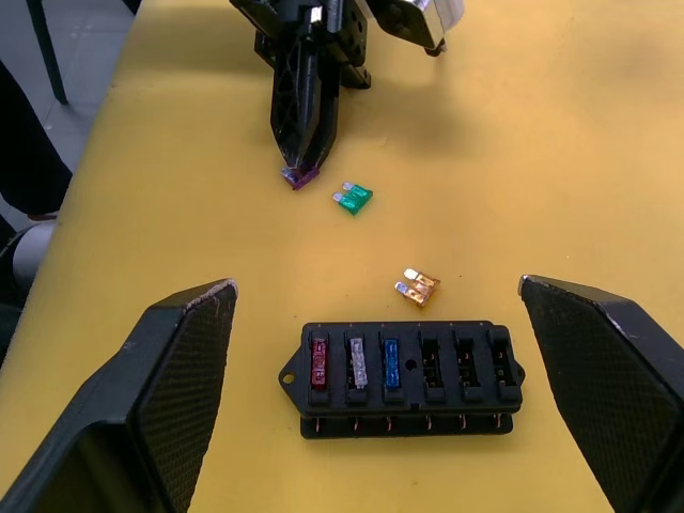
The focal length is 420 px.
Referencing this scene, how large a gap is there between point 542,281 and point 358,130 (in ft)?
0.630

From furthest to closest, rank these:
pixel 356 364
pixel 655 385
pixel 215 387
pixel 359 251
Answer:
pixel 359 251 → pixel 356 364 → pixel 215 387 → pixel 655 385

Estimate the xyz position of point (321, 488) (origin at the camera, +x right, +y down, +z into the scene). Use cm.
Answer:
(-0.8, 9.7, 17.0)

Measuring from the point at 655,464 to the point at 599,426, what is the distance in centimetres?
1.3

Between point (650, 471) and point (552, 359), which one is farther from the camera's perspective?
point (552, 359)

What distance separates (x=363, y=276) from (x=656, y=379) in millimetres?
162

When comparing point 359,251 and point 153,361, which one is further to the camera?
point 359,251

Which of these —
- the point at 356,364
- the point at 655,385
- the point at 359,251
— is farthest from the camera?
the point at 359,251

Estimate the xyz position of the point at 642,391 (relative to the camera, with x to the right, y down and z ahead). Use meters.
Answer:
(0.046, 0.021, 0.062)

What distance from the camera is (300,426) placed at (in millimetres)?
178

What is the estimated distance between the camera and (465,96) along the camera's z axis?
278 mm

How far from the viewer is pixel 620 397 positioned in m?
0.068

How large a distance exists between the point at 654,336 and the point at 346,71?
242mm

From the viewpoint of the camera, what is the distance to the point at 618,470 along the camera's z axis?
0.069m

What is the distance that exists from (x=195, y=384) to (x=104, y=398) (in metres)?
0.019

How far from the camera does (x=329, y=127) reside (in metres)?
0.252

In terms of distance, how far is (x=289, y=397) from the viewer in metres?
0.186

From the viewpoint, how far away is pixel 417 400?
0.164m

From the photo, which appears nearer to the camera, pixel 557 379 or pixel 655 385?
pixel 655 385

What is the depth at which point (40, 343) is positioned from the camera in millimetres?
201

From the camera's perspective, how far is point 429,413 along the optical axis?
16.5 cm

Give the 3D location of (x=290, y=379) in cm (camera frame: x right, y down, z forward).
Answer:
(-2.3, 5.8, 19.3)

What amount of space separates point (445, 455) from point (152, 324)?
153 millimetres
